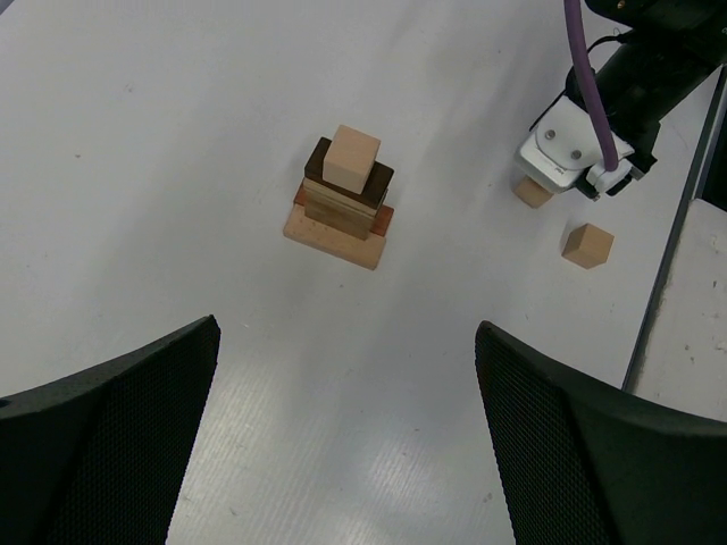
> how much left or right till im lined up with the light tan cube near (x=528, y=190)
right: 6.5 inches
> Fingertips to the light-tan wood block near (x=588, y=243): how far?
about 13.8 inches
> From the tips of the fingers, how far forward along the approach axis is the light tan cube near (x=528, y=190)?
about 10.3 inches
